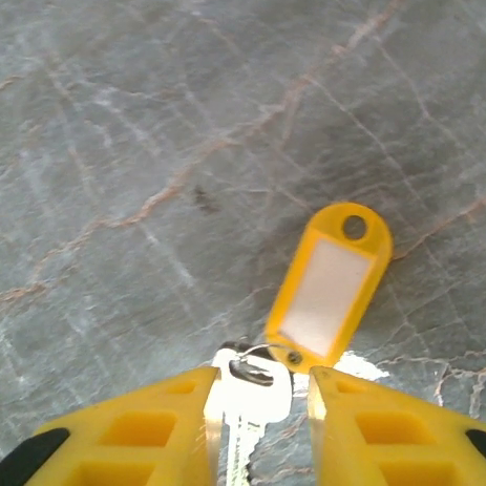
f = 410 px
Considering only straight-line distance, is the key tag at [345, 249] more than 0.06 metres from the gripper's fingertips? Answer: no
Is the miss distance between the gripper's straight path and the small key at [256, 385] greater than 0.03 metres? Answer: no
